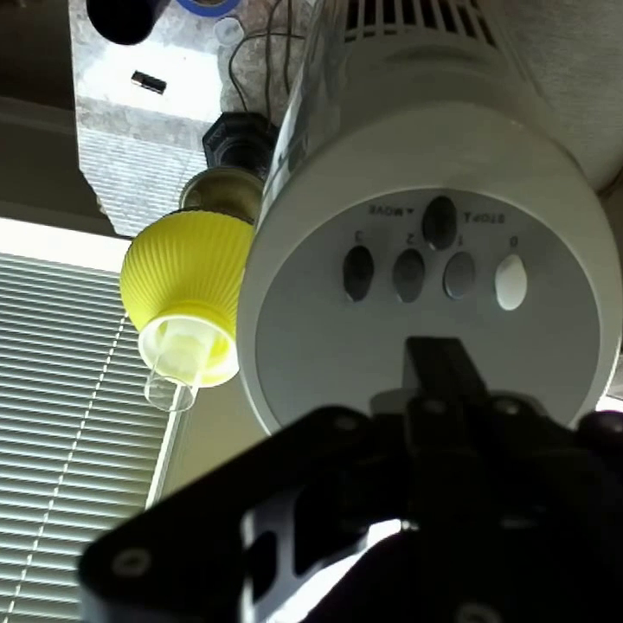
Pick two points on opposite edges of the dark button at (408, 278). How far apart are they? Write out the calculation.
Actual size ≈ 1.9 cm
Endpoints: (408, 249), (408, 302)
Size in pixels = 302 − 249 = 53 px
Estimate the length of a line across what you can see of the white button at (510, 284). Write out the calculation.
Actual size ≈ 1.9 cm
Endpoints: (510, 254), (510, 310)
Size in pixels = 310 − 254 = 56 px
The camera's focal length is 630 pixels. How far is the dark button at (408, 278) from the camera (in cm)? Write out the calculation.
Distance = focal length × actual size ÷ size in pixels = 630 × 1.9 ÷ 53 = 22.6 cm
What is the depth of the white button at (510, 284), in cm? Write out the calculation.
Distance = focal length × actual size ÷ size in pixels = 630 × 1.9 ÷ 56 = 21.4 cm
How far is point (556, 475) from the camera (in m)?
0.098
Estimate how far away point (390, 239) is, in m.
0.220
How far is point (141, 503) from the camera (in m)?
0.894
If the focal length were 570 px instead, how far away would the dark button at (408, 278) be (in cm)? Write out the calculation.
Distance = focal length × actual size ÷ size in pixels = 570 × 1.9 ÷ 53 = 20.4 cm
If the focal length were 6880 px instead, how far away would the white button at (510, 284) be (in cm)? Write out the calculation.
Distance = focal length × actual size ÷ size in pixels = 6880 × 1.9 ÷ 56 = 233.4 cm
